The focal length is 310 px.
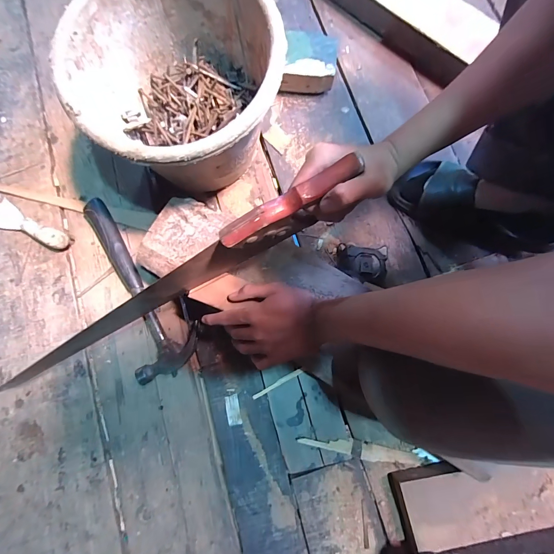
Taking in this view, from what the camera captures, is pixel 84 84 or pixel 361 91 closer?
pixel 84 84

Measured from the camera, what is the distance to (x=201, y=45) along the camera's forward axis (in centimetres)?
48.0

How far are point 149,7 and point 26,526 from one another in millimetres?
777

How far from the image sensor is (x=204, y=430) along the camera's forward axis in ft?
1.63

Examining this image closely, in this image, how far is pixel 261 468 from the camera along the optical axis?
481mm

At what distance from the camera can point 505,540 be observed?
1.414 feet

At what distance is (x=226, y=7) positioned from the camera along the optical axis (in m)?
0.43

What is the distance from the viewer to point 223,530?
0.47m

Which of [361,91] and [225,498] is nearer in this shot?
[225,498]

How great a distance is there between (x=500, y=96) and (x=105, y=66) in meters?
0.50

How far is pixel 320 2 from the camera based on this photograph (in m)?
0.63

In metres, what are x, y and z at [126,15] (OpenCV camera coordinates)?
(-0.211, -0.367, 0.423)

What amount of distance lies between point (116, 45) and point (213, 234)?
30.7 cm

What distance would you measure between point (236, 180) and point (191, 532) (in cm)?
56.9

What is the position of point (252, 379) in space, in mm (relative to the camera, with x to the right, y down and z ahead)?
(-40, 166, 501)

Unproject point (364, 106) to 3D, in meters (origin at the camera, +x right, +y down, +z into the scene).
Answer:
(0.168, -0.328, 0.595)

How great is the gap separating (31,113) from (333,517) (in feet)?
2.85

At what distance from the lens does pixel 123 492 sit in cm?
47.2

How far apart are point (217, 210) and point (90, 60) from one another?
0.892 feet

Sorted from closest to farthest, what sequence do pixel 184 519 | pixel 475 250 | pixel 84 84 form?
pixel 84 84
pixel 184 519
pixel 475 250

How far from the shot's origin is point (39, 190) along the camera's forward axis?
0.54 meters

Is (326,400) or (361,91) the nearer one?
(326,400)

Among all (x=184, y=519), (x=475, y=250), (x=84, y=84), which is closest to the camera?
(x=84, y=84)
